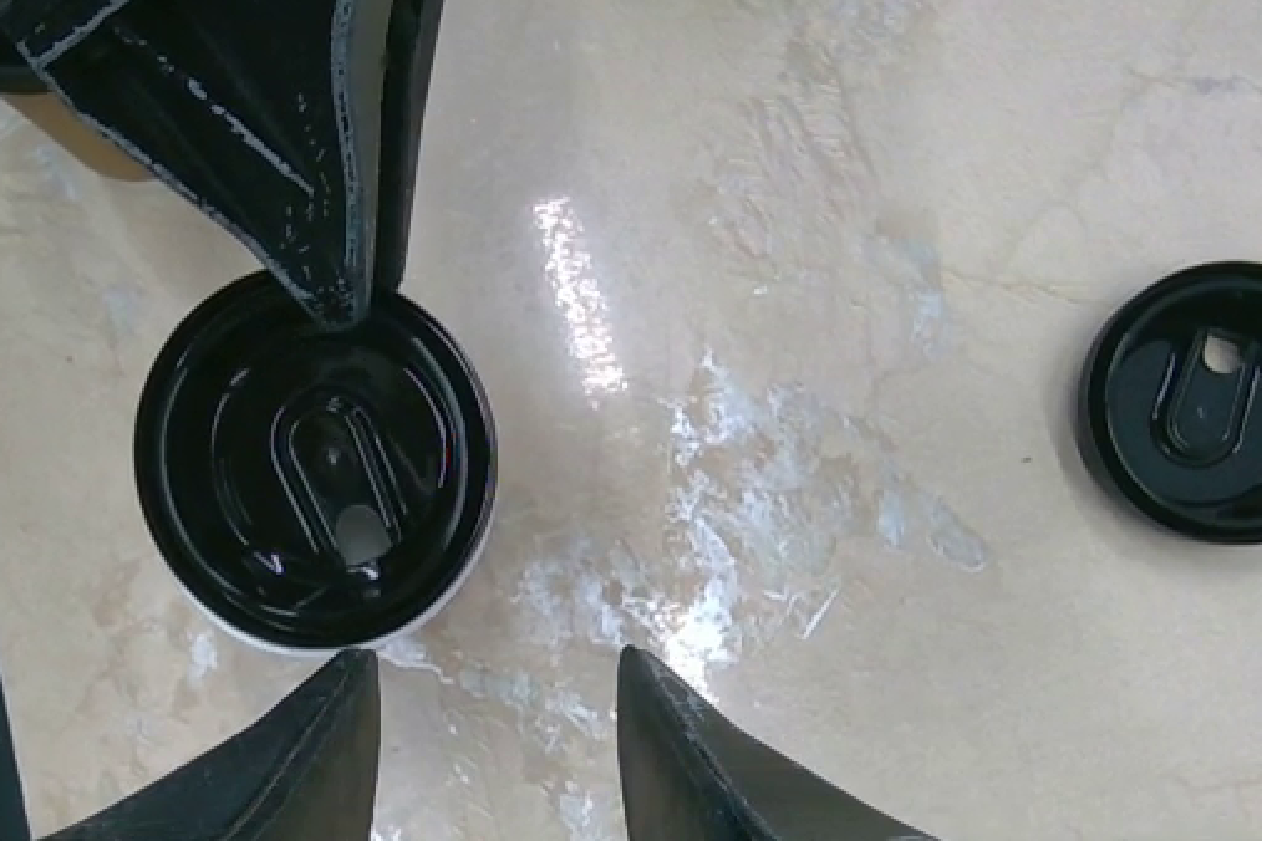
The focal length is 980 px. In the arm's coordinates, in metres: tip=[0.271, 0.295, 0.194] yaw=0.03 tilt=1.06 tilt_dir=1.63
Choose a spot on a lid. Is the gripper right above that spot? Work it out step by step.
Lid: pixel (1178, 426)
Spot straight below the gripper: (526, 702)
Offset right in the picture ≈ 0.215 m
Offset up in the picture ≈ 0.089 m
Picture right, in the arm's axes = (cos(yaw), sin(yaw)) = (cos(0.03), sin(0.03)) = (1.000, 0.030)
Picture up, in the arm's axes = (-sin(yaw), cos(yaw)) = (-0.030, 1.000)
Move = offset right × picture right + offset up × picture up = 0.215 × (1.000, 0.030) + 0.089 × (-0.030, 1.000) = (0.212, 0.095) m
Target = tip + move = (0.271, 0.295) + (0.212, 0.095) = (0.483, 0.390) m
Distance to move = √(0.212² + 0.095²) = 0.232 m
Lined up (within 0.02 m)? 0.232 ≥ 0.02, so no
